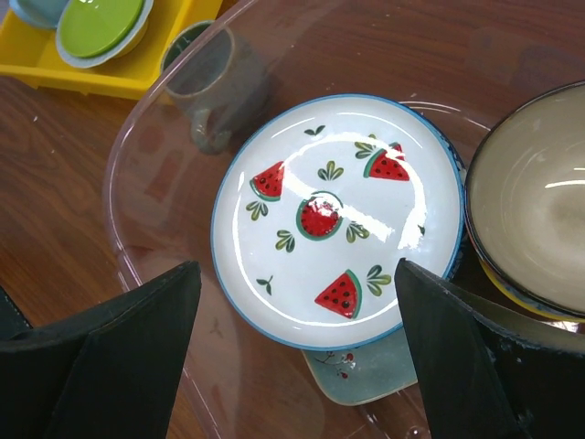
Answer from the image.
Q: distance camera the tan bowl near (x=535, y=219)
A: 23.1 cm.
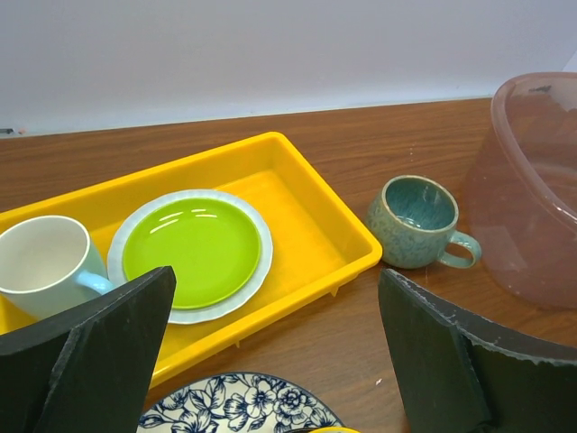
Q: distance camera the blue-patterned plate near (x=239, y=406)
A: 29.6 cm.
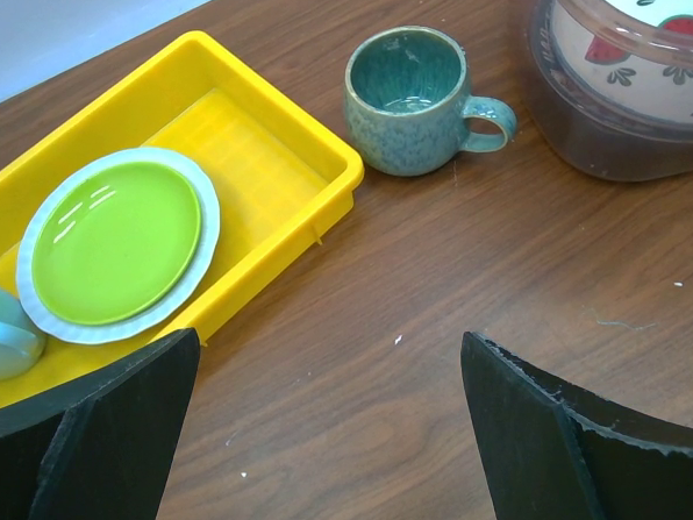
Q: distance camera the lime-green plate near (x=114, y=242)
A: 38.3 cm.
